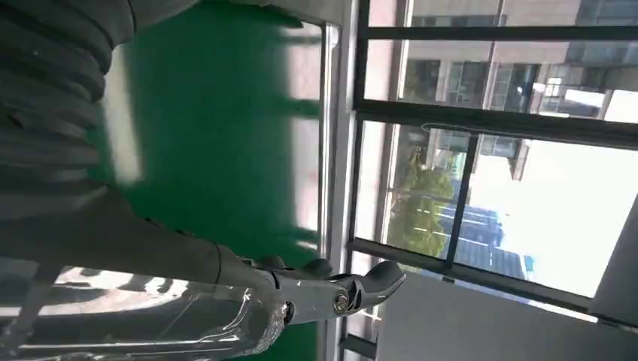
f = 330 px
Question: Camera-to-point at (572,34) range? I need it in feet.
Answer: 7.0 feet

Question: Camera-to-point at (586,159) range? I need it in feet.
Answer: 7.3 feet

Question: Camera-to-point at (599,160) range? I need it in feet.
Answer: 7.2 feet

Question: Camera-to-point at (557,35) range? I need it in feet.
Answer: 7.1 feet

Question: Camera-to-point at (600,141) range? I need it in feet.
Answer: 7.1 feet

Question: Camera-to-point at (551,124) range? I need it in feet.
Answer: 7.4 feet

Question: Length of the straight line joining the point at (599,160) and the point at (600,141)? I need it in feet.
Answer: 0.4 feet

